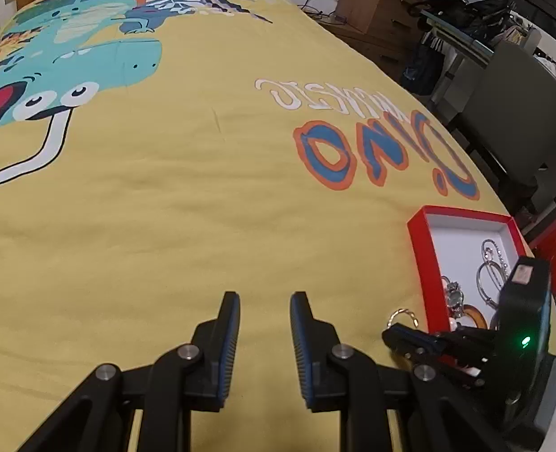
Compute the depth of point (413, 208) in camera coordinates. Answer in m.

Around 0.322m.

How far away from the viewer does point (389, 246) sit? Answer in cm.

It's roughly 27.7cm from the lens.

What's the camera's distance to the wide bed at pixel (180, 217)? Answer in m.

I'd say 0.234m.

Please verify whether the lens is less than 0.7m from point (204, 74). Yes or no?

yes

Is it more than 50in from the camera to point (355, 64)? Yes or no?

no

